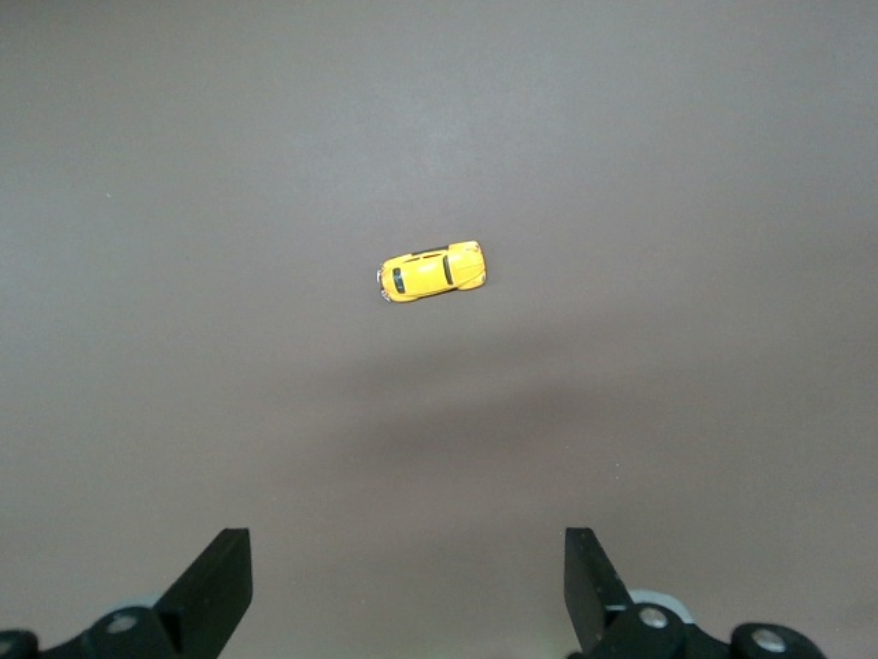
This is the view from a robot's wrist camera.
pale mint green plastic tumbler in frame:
No.
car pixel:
(x=431, y=272)
